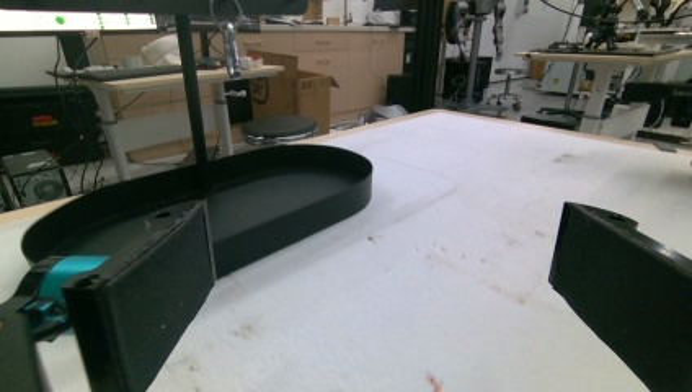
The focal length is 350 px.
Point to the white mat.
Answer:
(456, 245)

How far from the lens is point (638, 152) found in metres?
0.513

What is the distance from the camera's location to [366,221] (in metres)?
0.321

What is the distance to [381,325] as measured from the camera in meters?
0.203

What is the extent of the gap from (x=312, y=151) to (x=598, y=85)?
6.535ft

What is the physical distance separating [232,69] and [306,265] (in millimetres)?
206

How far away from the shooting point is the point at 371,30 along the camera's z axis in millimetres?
3301

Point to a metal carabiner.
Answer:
[227, 38]

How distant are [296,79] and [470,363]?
90.30 inches

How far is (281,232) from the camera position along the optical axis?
0.270 m

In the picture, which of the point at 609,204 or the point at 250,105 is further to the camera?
the point at 250,105

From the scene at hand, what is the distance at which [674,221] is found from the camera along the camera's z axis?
32.2cm

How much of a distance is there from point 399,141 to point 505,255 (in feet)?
1.072

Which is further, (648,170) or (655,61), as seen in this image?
(655,61)

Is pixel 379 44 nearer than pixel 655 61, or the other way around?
pixel 655 61

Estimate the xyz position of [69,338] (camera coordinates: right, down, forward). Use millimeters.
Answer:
(-152, 80, 193)

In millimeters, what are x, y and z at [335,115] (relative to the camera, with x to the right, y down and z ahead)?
(-84, -749, 3323)

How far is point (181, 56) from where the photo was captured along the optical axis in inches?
12.19

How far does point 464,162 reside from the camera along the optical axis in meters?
0.477
